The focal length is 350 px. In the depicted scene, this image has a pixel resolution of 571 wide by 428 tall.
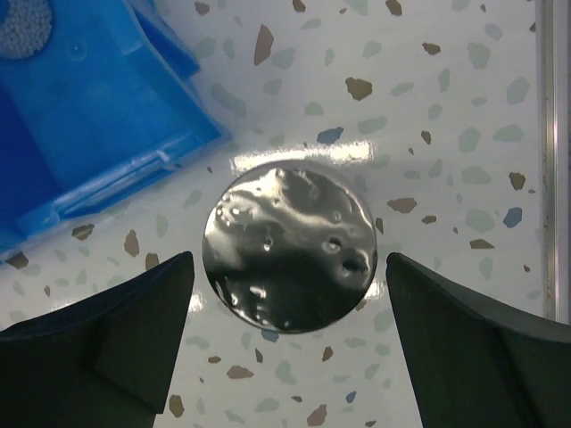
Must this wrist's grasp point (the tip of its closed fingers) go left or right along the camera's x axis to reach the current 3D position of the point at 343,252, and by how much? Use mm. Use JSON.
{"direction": "right", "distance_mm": 17}

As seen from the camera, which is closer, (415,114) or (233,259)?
(233,259)

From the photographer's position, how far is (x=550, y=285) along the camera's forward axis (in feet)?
0.851

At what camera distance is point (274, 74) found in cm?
24.9

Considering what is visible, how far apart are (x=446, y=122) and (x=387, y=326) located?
0.514 feet

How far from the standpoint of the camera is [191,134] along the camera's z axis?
202 millimetres

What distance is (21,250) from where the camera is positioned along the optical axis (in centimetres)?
27.5

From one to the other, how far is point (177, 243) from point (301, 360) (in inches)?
5.22

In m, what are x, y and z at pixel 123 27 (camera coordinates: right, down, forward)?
(-0.069, -0.078, 0.141)

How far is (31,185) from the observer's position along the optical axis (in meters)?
0.238

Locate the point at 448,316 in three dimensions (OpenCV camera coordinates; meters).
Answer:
(0.039, 0.025, 0.088)

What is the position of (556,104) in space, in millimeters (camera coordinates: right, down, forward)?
(185, -81, 243)

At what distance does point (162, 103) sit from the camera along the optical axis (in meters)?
0.252

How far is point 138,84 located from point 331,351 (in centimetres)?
24.7

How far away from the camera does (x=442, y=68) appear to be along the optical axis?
24.2 centimetres

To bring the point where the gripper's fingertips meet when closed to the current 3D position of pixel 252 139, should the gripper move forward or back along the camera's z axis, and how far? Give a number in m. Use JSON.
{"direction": "forward", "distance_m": 0.106}

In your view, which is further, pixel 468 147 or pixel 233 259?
pixel 468 147

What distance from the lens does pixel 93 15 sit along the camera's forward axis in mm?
247

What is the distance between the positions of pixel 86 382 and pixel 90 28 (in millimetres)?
263

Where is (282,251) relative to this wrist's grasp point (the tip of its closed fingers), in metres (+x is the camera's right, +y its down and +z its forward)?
(-0.002, -0.008, -0.038)

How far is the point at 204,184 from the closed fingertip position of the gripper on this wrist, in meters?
0.137

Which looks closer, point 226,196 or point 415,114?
point 226,196

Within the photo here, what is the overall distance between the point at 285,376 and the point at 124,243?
164mm

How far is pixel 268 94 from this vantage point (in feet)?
0.823

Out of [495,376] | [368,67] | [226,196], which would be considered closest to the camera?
[495,376]

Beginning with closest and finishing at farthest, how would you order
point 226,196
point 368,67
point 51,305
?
point 226,196, point 368,67, point 51,305
